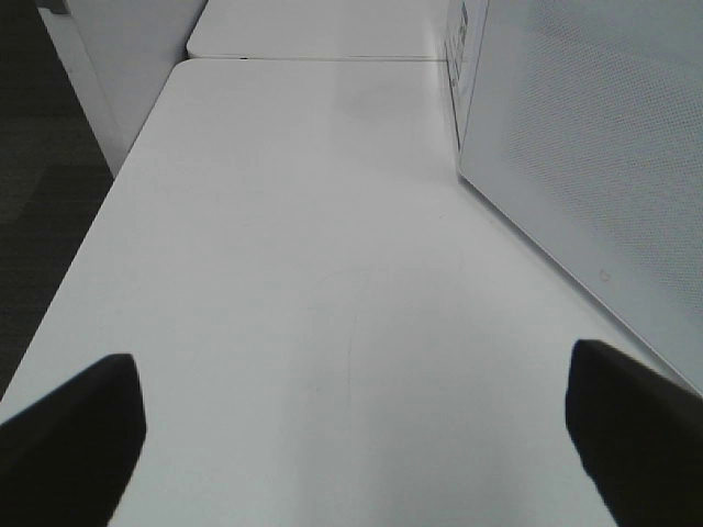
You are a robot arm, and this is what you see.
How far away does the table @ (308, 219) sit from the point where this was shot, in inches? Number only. 19.9
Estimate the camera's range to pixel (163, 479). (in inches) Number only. 13.7
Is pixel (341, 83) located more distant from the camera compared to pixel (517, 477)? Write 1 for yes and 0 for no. 1
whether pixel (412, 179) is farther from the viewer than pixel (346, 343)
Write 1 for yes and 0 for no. 1
